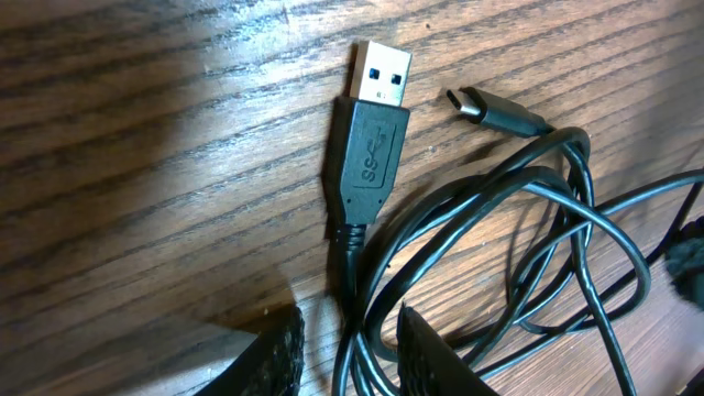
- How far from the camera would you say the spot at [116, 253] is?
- Approx. 0.069 metres.
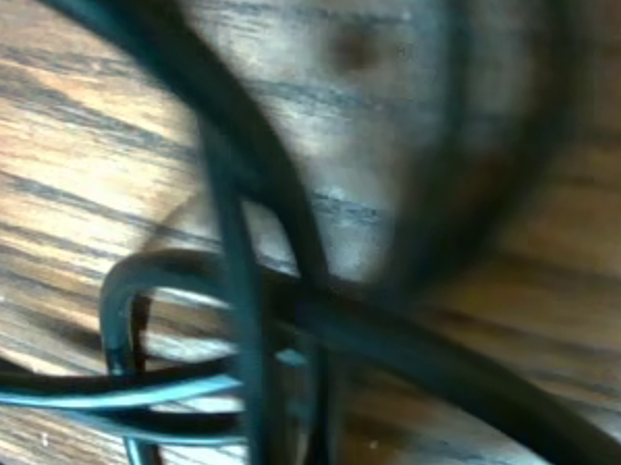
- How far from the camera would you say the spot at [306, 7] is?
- Approx. 0.069 metres.
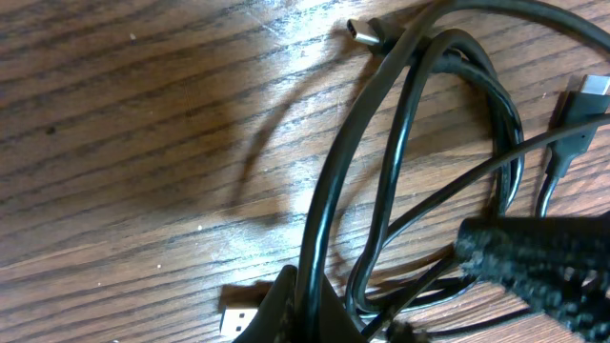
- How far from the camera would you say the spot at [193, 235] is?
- Approx. 0.102 metres.
